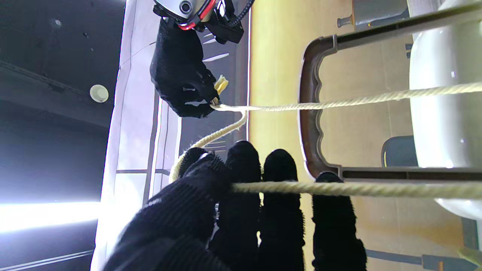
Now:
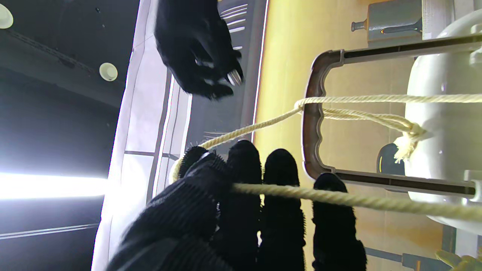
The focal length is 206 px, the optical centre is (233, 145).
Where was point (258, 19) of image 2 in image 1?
[243, 24]
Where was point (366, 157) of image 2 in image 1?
[369, 153]
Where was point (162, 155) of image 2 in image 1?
[155, 171]
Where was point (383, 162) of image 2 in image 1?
[388, 157]
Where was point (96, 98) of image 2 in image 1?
[88, 120]
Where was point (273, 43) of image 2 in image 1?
[260, 47]
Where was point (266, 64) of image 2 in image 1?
[254, 69]
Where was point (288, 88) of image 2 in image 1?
[280, 90]
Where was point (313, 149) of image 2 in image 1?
[314, 147]
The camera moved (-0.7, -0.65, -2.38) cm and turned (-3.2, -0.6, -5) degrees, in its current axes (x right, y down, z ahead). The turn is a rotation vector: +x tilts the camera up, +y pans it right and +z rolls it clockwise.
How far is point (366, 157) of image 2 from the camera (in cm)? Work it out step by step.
In image 1: (369, 153)
Lens distortion: small
Without the rotation = (369, 153) rotated by (3.2, 0.6, 5) degrees = (371, 153)
Shift in x = 371 - 366 = 5 px, too small to triangulate
Estimated depth ≈ 37.6 cm
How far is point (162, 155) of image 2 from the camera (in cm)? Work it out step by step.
In image 1: (155, 171)
Lens distortion: small
Without the rotation = (155, 171) rotated by (3.2, 0.6, 5) degrees = (156, 153)
Shift in x = 156 - 162 = -6 px, too small to triangulate
Estimated depth ≈ 58.6 cm
